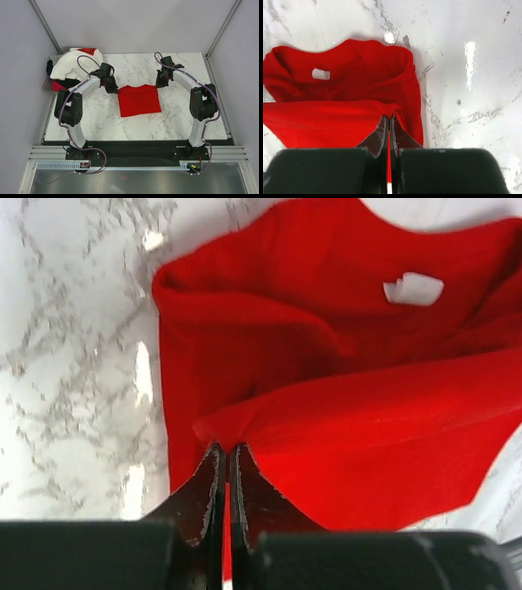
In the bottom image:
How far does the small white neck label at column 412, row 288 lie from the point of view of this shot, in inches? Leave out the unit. 8.2
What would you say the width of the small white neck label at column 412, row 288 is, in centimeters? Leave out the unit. 1.6
